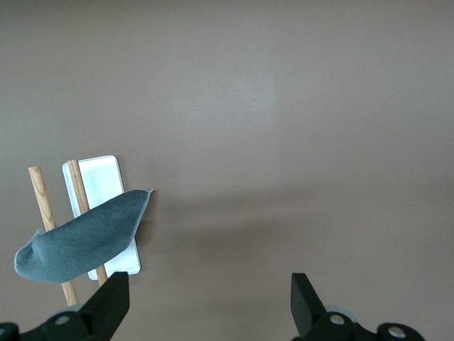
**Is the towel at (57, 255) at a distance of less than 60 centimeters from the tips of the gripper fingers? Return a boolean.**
true

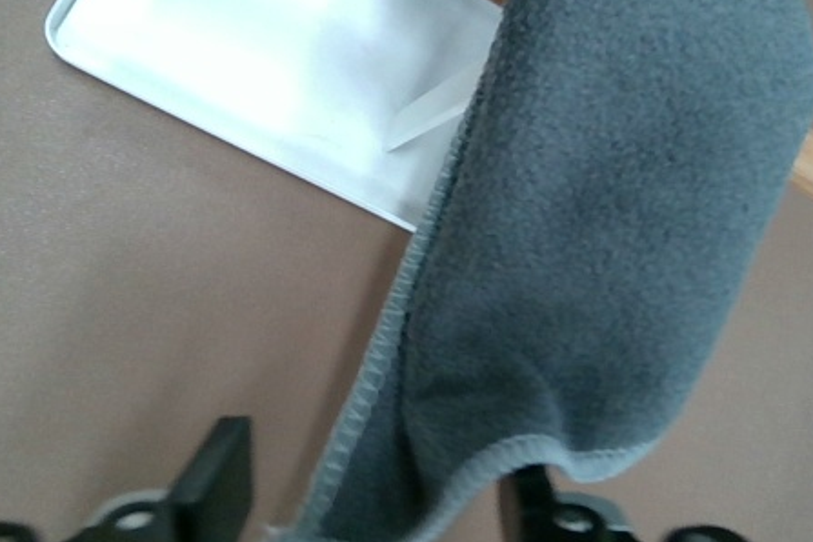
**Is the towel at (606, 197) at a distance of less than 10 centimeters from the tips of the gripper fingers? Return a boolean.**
true

